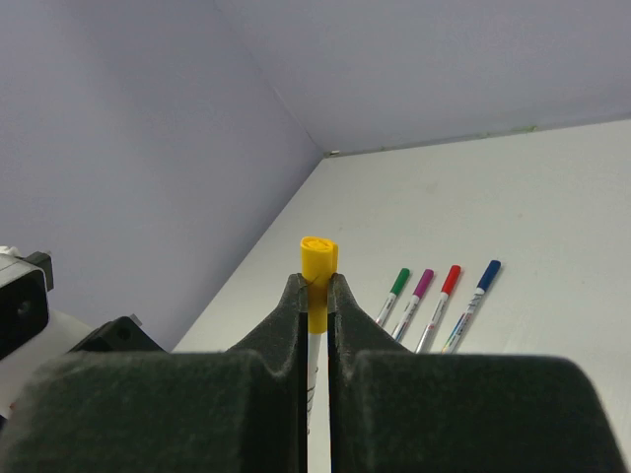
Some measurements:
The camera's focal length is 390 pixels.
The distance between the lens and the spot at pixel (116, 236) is 71.0 cm.
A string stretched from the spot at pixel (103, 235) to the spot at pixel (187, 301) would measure 21.1 cm.
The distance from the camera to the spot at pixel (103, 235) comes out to 69.5 cm.
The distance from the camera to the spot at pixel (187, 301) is 80.6 cm.
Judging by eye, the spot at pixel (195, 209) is 80.1 cm from the camera.
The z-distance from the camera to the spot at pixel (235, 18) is 79.2 cm.
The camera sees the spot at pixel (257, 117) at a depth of 87.4 cm.
